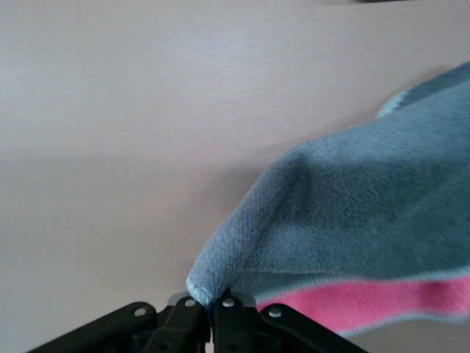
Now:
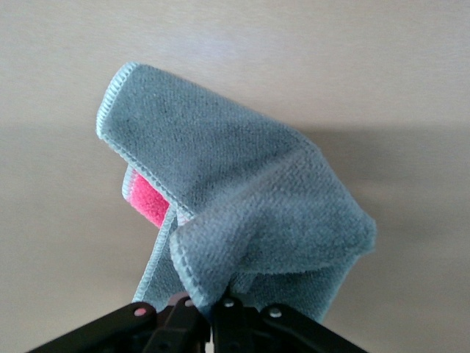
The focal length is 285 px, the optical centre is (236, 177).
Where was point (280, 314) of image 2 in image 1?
on the gripper
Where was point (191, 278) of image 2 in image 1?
moved
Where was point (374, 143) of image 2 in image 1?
out of view
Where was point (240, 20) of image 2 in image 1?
out of view
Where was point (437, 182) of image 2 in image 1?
out of view
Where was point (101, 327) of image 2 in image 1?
on the gripper
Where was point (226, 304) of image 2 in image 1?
on the gripper
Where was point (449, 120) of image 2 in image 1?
out of view
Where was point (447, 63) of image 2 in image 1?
out of view
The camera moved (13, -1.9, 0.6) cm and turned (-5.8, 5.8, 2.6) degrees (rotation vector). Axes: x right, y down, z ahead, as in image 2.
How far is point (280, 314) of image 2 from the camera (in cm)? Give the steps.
In image 1: it moves with the camera, so can't triangulate
Depth by eye: about 10.7 cm
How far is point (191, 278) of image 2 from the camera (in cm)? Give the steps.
In image 1: it moved, so can't triangulate
Depth by eye: about 11.5 cm
